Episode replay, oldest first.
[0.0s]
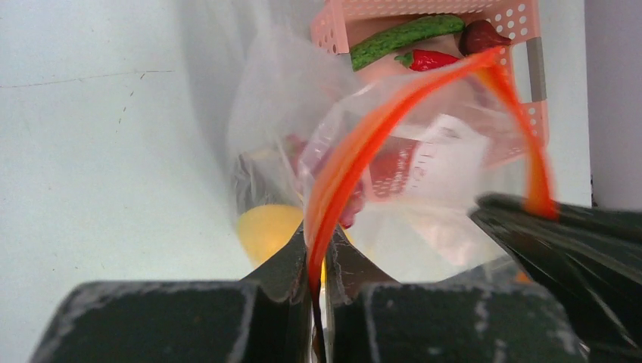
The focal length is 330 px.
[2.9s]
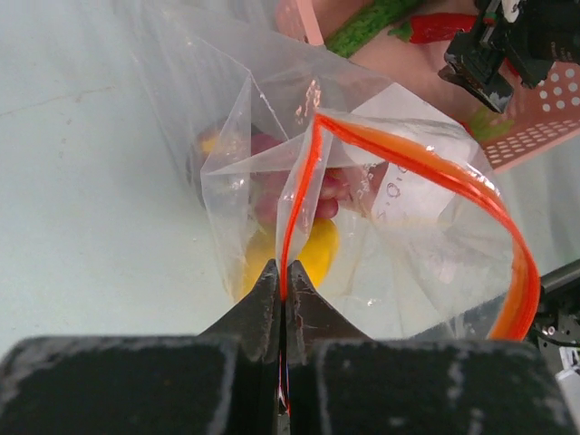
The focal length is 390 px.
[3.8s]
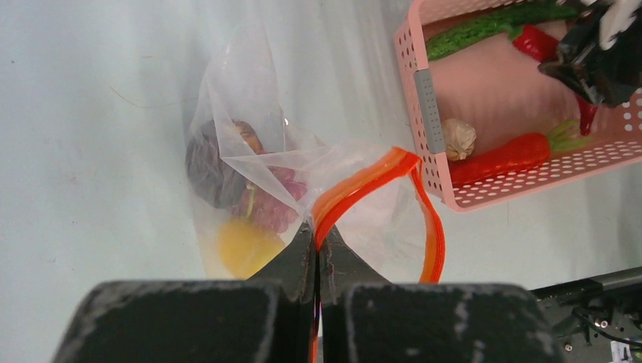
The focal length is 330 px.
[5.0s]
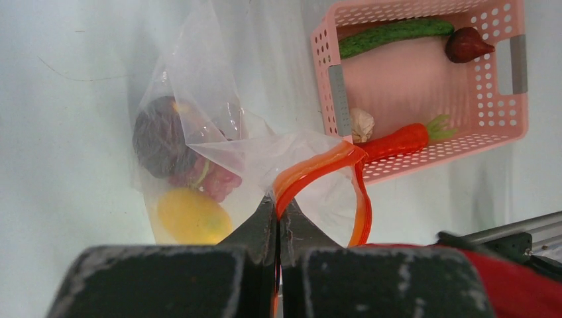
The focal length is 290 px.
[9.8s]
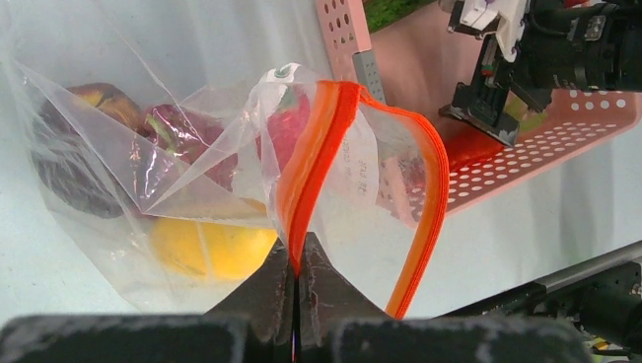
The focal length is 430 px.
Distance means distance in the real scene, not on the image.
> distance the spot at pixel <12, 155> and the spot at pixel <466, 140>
approx 379 mm
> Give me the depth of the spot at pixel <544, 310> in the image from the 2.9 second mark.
Approximately 472 mm.
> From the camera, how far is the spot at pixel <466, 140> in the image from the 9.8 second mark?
Maybe 412 mm.
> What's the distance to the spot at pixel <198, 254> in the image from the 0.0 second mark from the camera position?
It's 328 mm away.
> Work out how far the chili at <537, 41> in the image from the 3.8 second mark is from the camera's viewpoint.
Approximately 376 mm.
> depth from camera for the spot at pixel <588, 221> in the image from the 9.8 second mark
550 mm or so.
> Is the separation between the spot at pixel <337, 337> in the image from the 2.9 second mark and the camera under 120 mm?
yes
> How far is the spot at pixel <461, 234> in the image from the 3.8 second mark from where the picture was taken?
Looks like 414 mm.
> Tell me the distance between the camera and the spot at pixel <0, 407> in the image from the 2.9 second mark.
Roughly 30 mm.
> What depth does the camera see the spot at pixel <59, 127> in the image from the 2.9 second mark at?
It's roughly 300 mm from the lens.
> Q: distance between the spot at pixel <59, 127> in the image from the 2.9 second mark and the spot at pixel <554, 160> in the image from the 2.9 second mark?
Somewhere around 531 mm.
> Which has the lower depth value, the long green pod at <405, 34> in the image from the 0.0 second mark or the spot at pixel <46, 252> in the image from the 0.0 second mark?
Pretty sure it's the spot at pixel <46, 252> in the image from the 0.0 second mark.
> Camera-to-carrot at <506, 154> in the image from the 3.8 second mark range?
Close to 373 mm.
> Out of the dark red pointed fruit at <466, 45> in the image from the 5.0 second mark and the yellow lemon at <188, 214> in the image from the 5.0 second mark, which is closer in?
Pretty sure it's the yellow lemon.
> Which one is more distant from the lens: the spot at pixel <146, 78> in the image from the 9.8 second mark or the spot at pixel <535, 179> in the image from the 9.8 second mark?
The farther one is the spot at pixel <535, 179> in the image from the 9.8 second mark.
